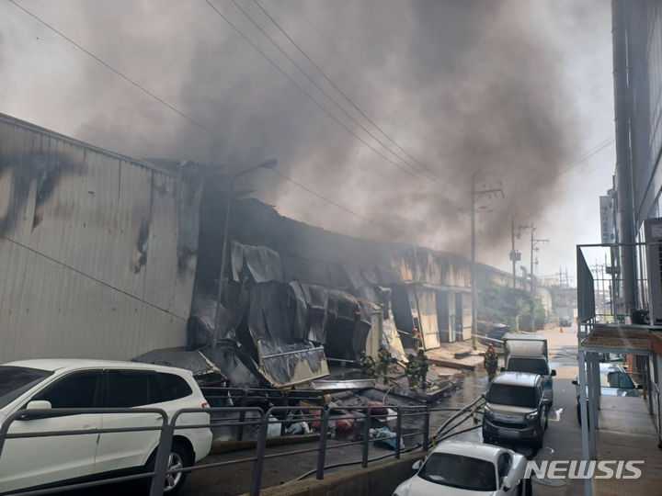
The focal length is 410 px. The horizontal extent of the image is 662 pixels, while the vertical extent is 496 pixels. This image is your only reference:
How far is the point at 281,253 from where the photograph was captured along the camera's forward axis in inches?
597

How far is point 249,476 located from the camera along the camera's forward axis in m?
5.05

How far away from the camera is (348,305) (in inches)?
619

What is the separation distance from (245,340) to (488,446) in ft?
24.1

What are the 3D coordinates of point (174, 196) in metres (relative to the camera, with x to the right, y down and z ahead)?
(-4.25, -1.41, 11.22)

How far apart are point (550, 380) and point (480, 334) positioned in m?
18.0

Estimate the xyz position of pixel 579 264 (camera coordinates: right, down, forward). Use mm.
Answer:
(3448, 236, 5734)

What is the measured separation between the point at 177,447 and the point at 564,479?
7039 mm

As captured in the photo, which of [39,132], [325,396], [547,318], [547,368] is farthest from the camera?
[547,318]

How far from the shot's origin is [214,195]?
12.8 m

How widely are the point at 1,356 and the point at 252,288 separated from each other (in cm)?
614

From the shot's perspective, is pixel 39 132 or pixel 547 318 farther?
pixel 547 318

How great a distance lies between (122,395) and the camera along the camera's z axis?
3.99 metres

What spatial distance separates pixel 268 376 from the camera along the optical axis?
1103 centimetres

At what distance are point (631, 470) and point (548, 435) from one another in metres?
4.89

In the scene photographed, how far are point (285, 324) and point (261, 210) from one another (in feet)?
13.5

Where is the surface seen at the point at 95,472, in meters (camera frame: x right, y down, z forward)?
(-2.01, 1.92, 3.53)

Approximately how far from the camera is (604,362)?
14.8m

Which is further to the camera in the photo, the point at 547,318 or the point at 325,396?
the point at 547,318

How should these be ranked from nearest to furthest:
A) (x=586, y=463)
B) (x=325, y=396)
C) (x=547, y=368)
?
1. (x=586, y=463)
2. (x=325, y=396)
3. (x=547, y=368)

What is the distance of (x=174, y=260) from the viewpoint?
11094 mm

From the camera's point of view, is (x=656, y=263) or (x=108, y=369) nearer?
(x=108, y=369)

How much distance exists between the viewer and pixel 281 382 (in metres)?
11.3
